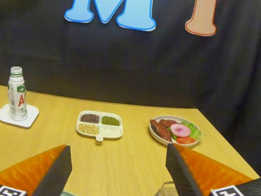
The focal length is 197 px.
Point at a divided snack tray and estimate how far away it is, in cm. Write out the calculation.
Position in the image: (100, 125)
Opposite edges: (76, 126), (123, 126)
Size in pixels = 123 - 76 = 47 px
Real size ~ 15.9 cm
Depth = focal length * real size / size in pixels = 197 * 15.9 / 47 = 66.6 cm
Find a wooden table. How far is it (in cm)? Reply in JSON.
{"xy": [118, 171], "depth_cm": 45.1}
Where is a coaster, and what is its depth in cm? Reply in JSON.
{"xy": [29, 118], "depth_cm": 60.5}
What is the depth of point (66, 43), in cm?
73.8
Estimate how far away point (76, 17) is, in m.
0.705
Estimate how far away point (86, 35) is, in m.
0.733
